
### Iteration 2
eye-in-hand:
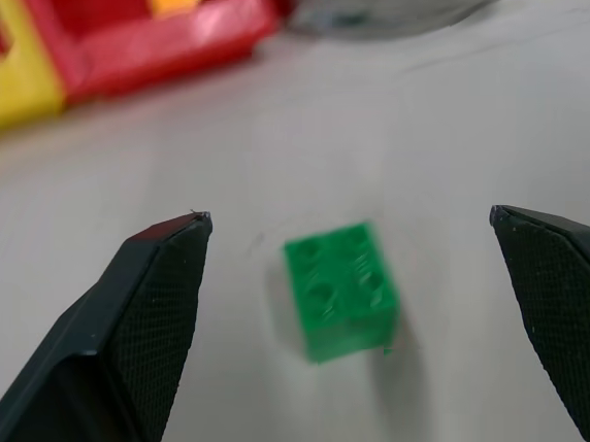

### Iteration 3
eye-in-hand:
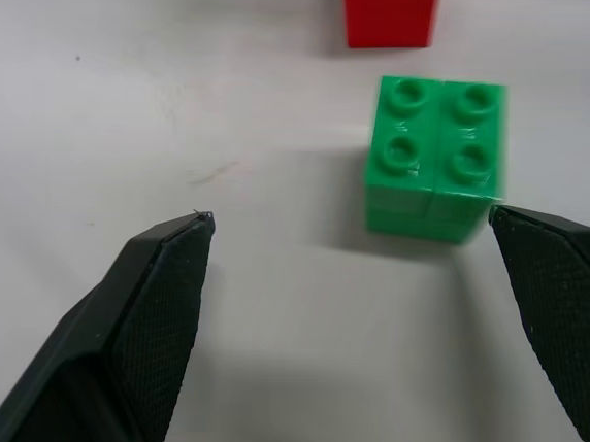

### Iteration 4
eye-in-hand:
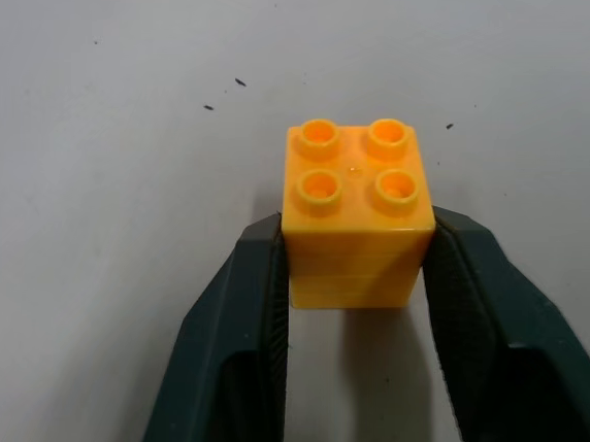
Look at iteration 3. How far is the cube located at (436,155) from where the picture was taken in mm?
102 mm.
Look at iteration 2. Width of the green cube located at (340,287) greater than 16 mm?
Yep.
